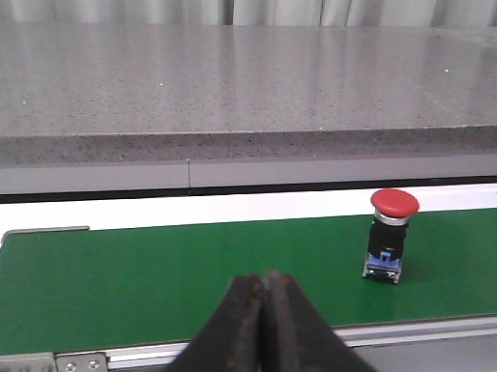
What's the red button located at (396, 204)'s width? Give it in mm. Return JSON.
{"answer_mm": 37}

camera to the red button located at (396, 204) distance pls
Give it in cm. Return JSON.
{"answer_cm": 37.7}

